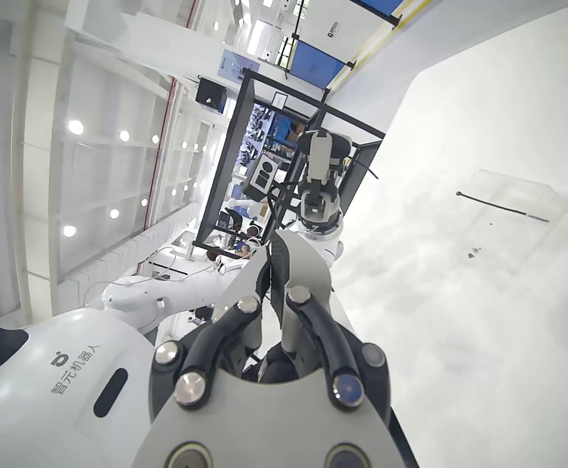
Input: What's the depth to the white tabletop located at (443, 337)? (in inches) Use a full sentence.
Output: The white tabletop located at (443, 337) appears at a camera distance of 10.7 inches.
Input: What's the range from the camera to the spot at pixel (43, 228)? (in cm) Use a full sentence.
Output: Measured from the camera, the spot at pixel (43, 228) is 236.0 centimeters away.
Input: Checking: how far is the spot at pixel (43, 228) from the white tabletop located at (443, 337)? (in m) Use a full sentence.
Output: The real-world distance between the spot at pixel (43, 228) and the white tabletop located at (443, 337) is approximately 3.631 meters.
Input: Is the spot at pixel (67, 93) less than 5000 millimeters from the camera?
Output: Yep.
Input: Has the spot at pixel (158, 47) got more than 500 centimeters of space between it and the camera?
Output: Nope.
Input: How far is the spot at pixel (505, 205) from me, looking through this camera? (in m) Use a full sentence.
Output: The spot at pixel (505, 205) lies at roughly 0.246 meters from the camera.
